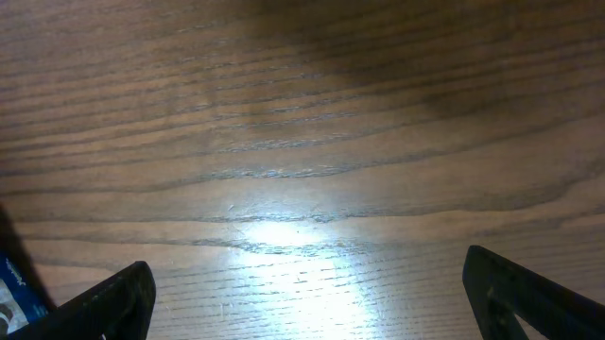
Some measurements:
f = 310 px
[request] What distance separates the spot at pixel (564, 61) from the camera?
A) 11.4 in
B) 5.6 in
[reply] B
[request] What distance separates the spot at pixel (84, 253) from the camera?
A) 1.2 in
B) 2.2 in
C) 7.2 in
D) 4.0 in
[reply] C
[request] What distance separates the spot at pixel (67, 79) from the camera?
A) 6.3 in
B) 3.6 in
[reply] A
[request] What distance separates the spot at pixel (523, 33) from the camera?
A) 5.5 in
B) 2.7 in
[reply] A
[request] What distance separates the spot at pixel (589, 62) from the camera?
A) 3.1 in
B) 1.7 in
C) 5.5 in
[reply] C
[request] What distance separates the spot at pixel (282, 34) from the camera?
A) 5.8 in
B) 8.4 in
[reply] A
